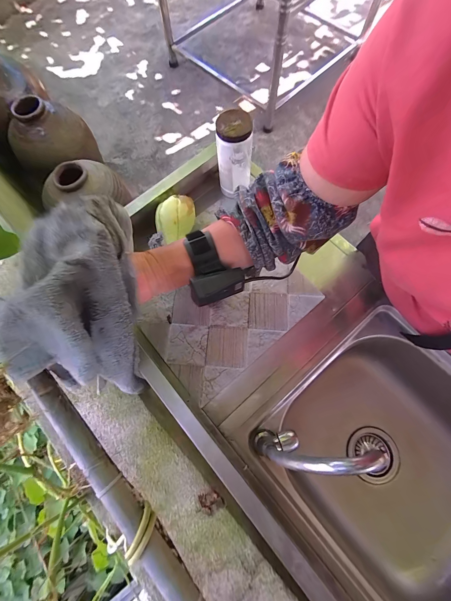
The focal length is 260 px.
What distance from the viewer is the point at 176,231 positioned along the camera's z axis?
19.12 inches

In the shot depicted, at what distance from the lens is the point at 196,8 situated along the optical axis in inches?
68.04

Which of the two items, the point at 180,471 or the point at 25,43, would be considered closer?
the point at 180,471

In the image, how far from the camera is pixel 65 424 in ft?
1.032

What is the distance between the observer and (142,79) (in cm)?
162.1

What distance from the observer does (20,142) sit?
102.8 centimetres

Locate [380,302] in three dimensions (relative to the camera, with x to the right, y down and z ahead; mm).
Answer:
(292, 3, 497)

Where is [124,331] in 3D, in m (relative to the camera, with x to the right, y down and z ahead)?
(-0.121, 0.037, 0.315)

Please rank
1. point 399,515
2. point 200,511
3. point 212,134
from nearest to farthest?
1. point 200,511
2. point 399,515
3. point 212,134

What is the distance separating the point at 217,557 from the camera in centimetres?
42.6

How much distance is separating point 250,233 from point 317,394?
46.7cm

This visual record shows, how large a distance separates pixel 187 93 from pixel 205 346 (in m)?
1.706

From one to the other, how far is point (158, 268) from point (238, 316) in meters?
0.204

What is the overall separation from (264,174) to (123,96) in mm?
1796

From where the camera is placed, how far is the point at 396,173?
19.8cm

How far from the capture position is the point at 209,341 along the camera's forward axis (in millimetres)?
474

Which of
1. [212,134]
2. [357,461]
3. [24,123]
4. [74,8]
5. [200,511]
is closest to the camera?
[357,461]

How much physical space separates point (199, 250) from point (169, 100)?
168.9cm

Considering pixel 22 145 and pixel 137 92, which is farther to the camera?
pixel 137 92

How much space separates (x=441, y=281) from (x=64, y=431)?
42.4 cm

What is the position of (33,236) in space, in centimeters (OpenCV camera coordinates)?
(-20.0, -6.6, 27.5)

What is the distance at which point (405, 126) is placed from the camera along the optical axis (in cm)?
17.4

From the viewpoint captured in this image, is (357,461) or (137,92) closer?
(357,461)
